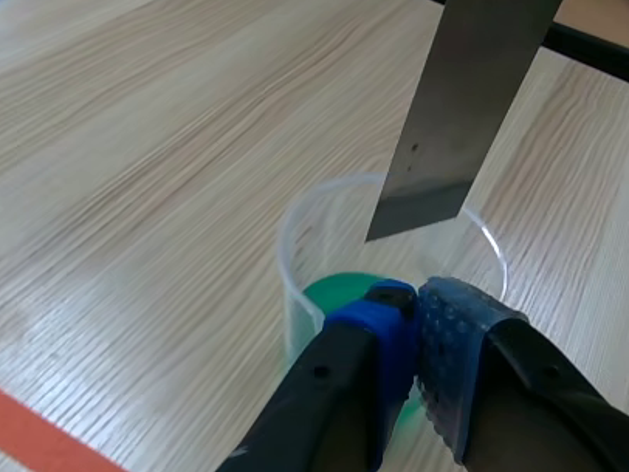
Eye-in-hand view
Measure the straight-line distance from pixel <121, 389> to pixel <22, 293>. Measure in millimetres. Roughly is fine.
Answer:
78
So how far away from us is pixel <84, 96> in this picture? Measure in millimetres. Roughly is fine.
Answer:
435
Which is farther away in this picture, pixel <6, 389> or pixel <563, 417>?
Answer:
pixel <6, 389>
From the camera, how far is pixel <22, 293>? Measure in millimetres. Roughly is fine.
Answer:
316
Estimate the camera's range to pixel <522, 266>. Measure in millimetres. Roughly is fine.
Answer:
369
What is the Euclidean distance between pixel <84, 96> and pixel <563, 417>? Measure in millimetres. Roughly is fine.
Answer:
421
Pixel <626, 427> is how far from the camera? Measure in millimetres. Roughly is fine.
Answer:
73
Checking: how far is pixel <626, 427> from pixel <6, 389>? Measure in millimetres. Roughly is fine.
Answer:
274
